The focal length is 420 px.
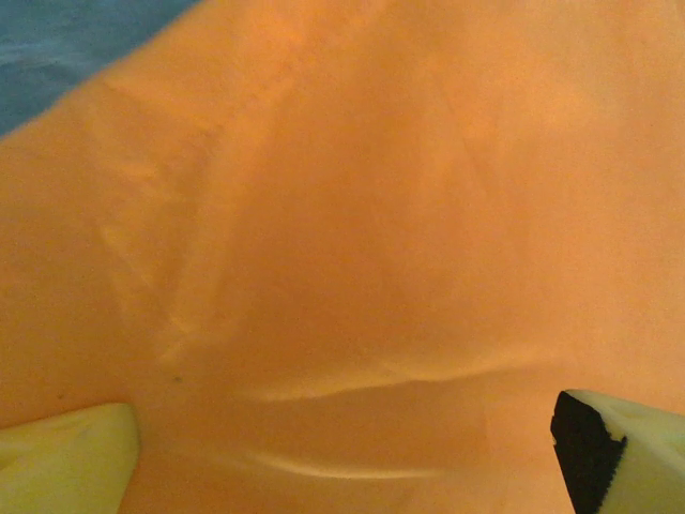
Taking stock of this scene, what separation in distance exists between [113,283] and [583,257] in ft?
0.510

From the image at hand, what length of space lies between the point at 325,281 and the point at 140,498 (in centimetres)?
7.0

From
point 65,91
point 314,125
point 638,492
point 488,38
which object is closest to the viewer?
point 638,492

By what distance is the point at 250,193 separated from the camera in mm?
108

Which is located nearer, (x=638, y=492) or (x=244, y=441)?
(x=638, y=492)

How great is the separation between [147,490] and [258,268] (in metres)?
0.060

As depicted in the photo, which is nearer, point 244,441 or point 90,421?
point 90,421

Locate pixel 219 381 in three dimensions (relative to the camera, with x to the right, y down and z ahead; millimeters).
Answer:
(-30, 32, 107)

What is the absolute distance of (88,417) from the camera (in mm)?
82

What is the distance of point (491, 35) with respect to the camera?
134 mm

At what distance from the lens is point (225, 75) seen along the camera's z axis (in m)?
0.104

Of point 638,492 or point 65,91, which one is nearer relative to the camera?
point 638,492

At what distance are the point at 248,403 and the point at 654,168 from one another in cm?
17.9

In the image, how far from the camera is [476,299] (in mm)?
137

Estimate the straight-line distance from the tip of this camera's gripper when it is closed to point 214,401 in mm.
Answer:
35

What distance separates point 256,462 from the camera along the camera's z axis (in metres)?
0.112

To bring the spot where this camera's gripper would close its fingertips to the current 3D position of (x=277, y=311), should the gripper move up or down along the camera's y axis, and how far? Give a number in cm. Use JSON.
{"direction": "up", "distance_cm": 2.1}

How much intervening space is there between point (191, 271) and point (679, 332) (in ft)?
0.663

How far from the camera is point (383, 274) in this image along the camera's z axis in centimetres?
12.3

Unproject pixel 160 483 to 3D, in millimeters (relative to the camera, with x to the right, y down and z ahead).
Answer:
(-44, 55, 103)

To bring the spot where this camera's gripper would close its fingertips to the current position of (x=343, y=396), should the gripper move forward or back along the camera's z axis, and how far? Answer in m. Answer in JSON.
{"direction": "forward", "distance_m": 0.027}

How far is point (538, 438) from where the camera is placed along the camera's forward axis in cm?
15.2

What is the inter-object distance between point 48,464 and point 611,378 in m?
0.185

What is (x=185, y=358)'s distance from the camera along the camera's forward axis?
103 millimetres

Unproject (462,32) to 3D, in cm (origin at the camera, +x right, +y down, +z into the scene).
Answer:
(3.9, -7.0, 13.0)

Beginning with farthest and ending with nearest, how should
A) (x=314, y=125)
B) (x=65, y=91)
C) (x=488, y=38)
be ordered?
(x=488, y=38) > (x=314, y=125) > (x=65, y=91)

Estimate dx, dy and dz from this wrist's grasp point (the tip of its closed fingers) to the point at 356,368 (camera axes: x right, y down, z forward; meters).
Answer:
(0.004, -0.003, 0.028)
